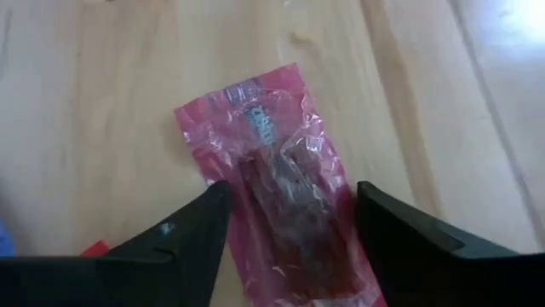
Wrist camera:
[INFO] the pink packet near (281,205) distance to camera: 98 mm
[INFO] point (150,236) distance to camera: 64 mm
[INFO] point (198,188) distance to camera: 104 mm
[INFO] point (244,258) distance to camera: 100 mm
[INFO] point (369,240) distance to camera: 94 mm
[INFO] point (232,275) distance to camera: 101 mm
